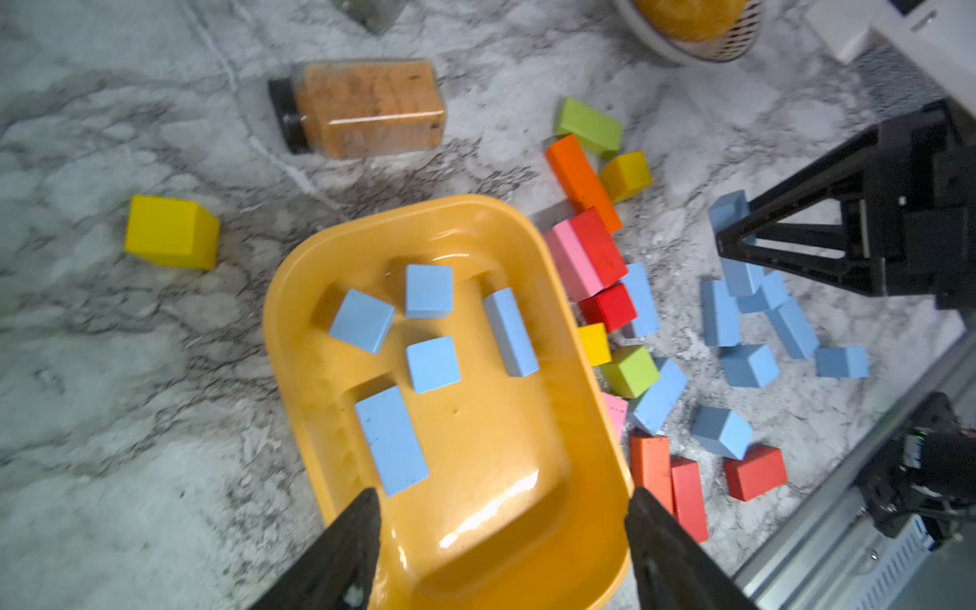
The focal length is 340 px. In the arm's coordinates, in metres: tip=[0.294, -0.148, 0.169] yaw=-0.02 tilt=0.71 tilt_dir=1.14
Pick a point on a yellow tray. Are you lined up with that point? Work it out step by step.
Yellow tray: at (296, 339)
Going straight down, the gripper lands at: (426, 427)
Error right in the image ≈ -0.078 m
Error up in the image ≈ 0.052 m
Image right, in the arm's axes = (cos(yaw), sin(yaw)) = (cos(-0.02), sin(-0.02)) = (1.000, -0.020)
Image up, in the arm's axes = (-sin(yaw), cos(yaw)) = (0.020, 1.000)
Move = error right × image right + error up × image up = -0.078 × (1.000, -0.020) + 0.052 × (0.020, 1.000) = (-0.077, 0.054) m
New position = tip + move = (0.294, -0.148) + (-0.077, 0.054) = (0.217, -0.094) m
Length of the move = √((-0.077)² + 0.054²) = 0.094 m
Lined up (within 0.02 m)? 0.094 ≥ 0.02, so no
